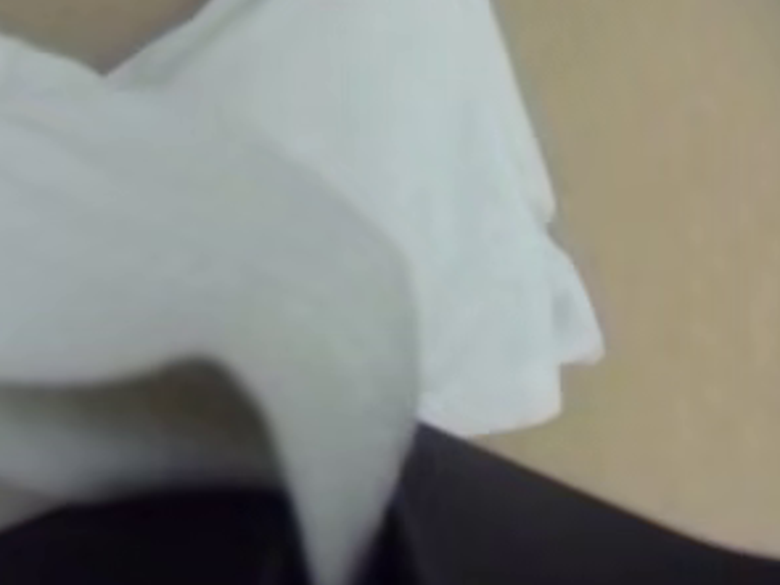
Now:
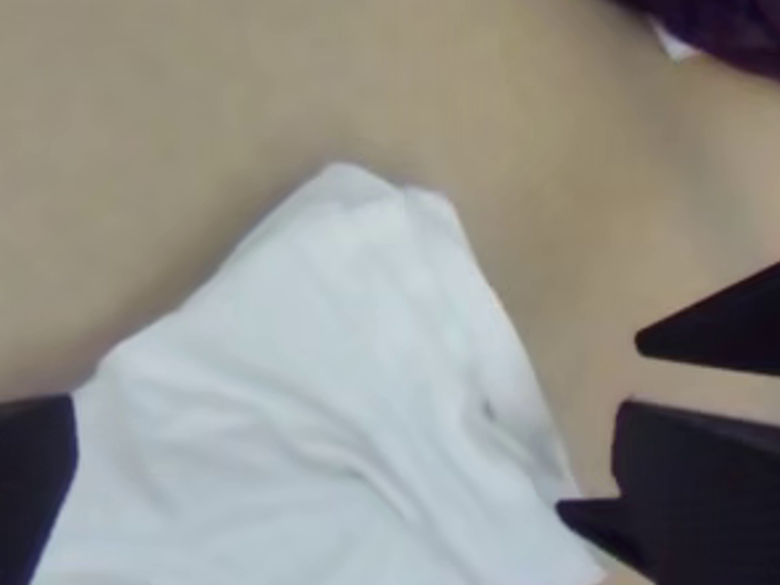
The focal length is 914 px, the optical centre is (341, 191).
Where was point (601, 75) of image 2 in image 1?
out of view
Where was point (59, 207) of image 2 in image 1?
out of view
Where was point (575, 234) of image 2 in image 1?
out of view
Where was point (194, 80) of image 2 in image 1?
out of view
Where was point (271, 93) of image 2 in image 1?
out of view
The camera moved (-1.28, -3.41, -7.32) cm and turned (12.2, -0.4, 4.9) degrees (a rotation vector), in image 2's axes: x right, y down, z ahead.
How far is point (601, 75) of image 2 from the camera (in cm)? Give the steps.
Match in image 1: out of view, so can't triangulate
Depth by eye: about 49.6 cm
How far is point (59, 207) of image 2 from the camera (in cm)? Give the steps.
Match in image 1: out of view, so can't triangulate
Depth by eye: about 31.7 cm
